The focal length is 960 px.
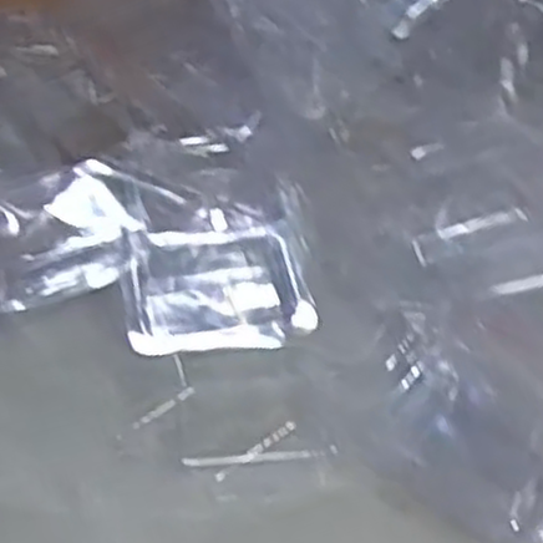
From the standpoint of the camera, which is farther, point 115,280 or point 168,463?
point 115,280

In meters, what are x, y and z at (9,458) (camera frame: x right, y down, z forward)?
(-0.124, 0.089, 0.444)

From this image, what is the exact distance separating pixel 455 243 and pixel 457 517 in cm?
15.9

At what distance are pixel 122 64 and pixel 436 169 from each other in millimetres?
209

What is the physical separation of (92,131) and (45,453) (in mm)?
237

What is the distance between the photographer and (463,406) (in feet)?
1.52

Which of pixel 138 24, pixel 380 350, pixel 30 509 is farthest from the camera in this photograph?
pixel 138 24

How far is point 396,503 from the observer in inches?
17.24

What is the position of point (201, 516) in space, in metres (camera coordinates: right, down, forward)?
(-0.032, 0.112, 0.430)

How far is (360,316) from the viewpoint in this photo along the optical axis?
495 millimetres

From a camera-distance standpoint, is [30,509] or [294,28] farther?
[294,28]

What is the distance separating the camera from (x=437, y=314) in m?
0.49

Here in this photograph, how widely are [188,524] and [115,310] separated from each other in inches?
4.93

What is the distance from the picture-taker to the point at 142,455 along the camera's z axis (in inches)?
17.70

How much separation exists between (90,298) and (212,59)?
0.17 metres

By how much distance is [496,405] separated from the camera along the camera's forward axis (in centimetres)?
46.4

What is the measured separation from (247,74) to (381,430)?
0.23 metres

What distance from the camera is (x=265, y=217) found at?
1.734 ft

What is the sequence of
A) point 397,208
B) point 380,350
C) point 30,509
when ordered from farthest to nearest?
point 397,208 → point 380,350 → point 30,509

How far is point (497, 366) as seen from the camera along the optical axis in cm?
47.5

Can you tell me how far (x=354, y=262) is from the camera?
20.70 inches

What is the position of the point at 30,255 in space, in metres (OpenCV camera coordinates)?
(-0.123, -0.008, 0.488)

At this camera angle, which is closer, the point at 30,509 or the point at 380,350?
the point at 30,509
